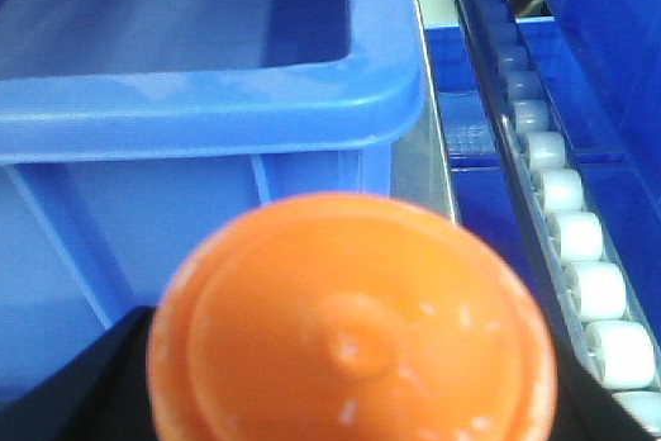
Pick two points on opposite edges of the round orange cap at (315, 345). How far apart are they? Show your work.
Real span ~ 5.0 cm
Edges: (148, 345), (551, 345)
Span in pixels = 551 - 148 = 403 px
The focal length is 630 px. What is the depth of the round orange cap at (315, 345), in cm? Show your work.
Depth = focal length * real span / span in pixels = 630 * 5.0 / 403 = 7.8 cm
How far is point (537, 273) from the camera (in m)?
0.35
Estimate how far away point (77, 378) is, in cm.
8.4
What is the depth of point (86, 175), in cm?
17.6
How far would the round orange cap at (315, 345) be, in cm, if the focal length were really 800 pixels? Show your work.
Depth = focal length * real span / span in pixels = 800 * 5.0 / 403 = 9.9 cm
